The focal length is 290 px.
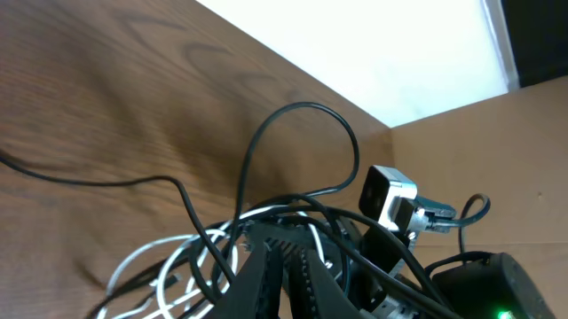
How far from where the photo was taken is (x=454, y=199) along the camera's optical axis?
857mm

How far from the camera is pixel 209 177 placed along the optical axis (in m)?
0.425

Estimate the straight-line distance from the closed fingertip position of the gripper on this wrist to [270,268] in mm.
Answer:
15

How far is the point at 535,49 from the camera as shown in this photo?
0.678 m

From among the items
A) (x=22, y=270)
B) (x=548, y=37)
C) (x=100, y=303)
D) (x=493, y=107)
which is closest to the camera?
(x=22, y=270)

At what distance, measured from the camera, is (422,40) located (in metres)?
0.594

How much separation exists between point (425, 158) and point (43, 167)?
37.49 inches

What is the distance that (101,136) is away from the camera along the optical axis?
1.072 feet

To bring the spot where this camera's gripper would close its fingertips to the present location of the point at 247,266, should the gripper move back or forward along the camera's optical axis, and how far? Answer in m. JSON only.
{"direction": "back", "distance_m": 0.018}

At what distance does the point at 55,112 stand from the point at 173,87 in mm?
148

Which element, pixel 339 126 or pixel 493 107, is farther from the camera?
pixel 493 107

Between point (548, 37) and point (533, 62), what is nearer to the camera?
point (548, 37)

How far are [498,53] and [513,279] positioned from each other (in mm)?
639

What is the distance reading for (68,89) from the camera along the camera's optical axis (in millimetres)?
311

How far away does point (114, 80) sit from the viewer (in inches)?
13.77

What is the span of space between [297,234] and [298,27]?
457 mm

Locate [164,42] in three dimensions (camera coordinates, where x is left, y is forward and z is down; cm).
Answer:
(17.6, 41.4, -17.1)

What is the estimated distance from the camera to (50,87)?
299mm

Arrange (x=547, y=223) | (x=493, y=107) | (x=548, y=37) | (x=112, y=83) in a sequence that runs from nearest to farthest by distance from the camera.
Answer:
1. (x=112, y=83)
2. (x=548, y=37)
3. (x=547, y=223)
4. (x=493, y=107)

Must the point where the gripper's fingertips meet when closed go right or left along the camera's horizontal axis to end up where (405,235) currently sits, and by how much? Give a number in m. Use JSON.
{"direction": "right", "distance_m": 0.088}

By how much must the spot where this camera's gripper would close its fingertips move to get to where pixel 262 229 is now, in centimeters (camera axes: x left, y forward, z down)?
(1.6, 11.5, 1.7)

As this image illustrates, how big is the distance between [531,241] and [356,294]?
0.777m

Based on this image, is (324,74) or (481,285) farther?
(324,74)

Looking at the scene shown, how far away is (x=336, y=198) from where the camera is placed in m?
0.675

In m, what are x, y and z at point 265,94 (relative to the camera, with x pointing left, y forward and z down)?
(0.040, 0.560, -0.127)

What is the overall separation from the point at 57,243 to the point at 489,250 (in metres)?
0.942

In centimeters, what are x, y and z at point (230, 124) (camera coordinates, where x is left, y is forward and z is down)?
(9.2, 47.6, -5.8)
